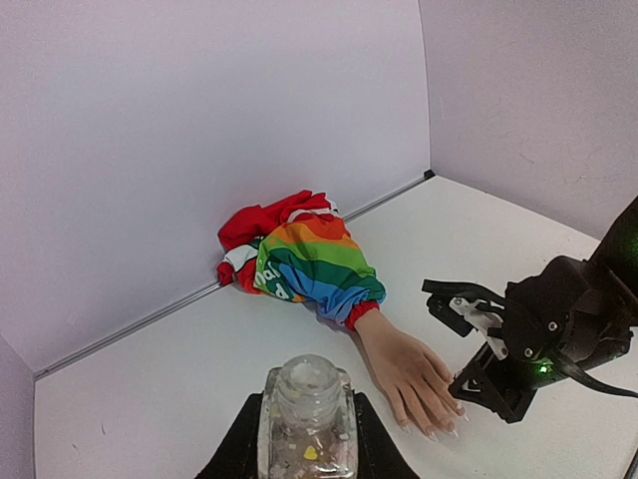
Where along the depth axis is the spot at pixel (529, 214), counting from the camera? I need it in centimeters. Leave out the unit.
67.1
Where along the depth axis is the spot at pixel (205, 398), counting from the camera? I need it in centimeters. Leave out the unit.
43.9
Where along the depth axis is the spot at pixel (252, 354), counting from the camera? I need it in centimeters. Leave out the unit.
50.0
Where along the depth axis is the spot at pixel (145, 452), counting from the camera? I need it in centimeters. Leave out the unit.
36.4
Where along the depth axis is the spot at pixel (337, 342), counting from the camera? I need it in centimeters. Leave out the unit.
49.3
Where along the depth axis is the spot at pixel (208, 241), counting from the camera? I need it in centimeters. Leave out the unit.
65.9
